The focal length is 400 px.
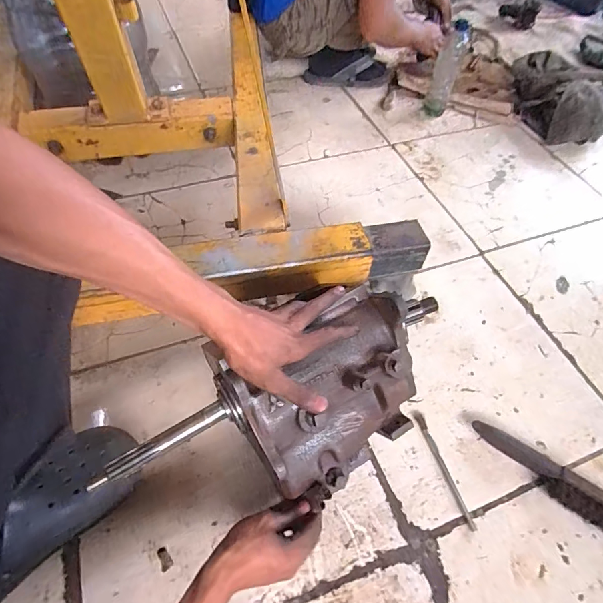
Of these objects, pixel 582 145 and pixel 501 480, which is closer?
pixel 501 480

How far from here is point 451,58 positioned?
1011 mm

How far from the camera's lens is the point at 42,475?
481 mm

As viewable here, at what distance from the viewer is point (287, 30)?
1.054 m

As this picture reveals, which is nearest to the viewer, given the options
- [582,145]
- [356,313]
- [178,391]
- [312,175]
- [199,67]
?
[356,313]

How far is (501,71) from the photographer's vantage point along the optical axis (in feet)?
4.182

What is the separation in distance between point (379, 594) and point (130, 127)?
0.857m

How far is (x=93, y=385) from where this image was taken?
633 millimetres

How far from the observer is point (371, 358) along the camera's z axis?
46.8cm

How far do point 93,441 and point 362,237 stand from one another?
0.468 meters

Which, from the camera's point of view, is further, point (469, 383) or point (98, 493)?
point (469, 383)

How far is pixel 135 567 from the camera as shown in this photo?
49.5 cm

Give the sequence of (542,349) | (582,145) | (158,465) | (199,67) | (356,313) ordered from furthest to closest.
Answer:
(199,67) → (582,145) → (542,349) → (158,465) → (356,313)

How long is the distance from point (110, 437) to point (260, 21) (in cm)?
107.0

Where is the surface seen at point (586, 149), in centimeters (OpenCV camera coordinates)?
(76.0, -40.4, 107.4)

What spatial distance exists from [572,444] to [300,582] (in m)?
0.452

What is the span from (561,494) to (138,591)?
56.6cm

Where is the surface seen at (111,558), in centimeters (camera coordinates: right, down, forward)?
(-23.5, 31.7, 49.7)

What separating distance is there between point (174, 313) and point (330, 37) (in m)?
1.047

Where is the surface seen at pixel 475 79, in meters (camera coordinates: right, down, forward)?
(0.548, -0.700, 1.272)

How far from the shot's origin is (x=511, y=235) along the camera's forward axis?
87.6 centimetres

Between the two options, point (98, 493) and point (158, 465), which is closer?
point (98, 493)

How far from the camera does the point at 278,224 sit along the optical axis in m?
0.629
